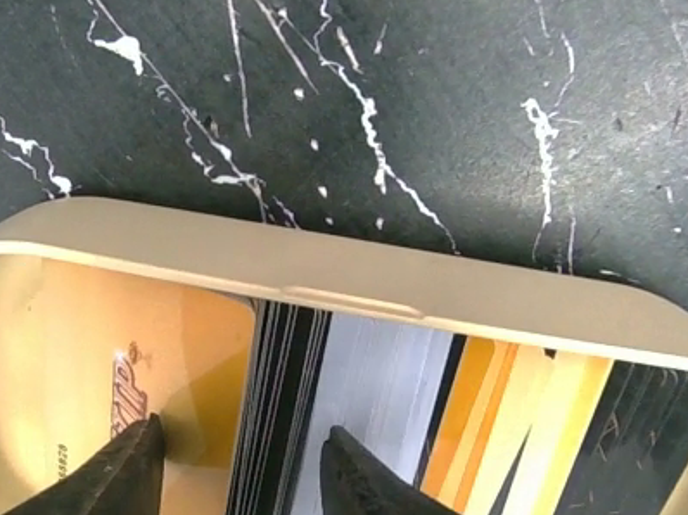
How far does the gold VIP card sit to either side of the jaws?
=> left by 0.9 in
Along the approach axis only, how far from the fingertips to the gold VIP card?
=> 0.6 in
